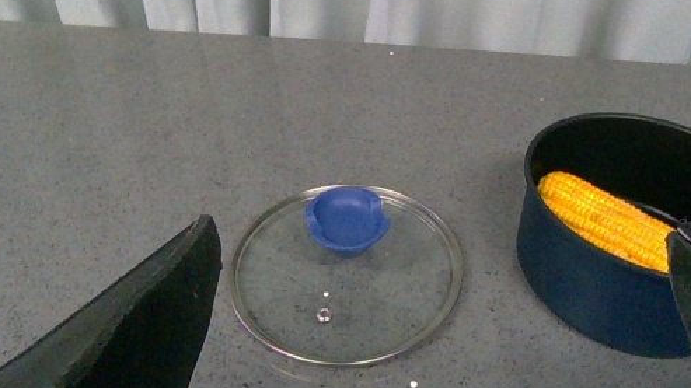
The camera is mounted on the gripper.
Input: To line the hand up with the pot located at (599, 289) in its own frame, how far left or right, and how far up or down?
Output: Move the gripper 11.9 cm to the right and 18.5 cm down.
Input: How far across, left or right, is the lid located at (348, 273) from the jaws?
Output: Close to 3.7 cm to the left.
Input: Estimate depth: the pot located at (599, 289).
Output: Close to 33.5 cm.
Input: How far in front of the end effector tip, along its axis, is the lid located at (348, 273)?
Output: Around 21.9 cm to go.
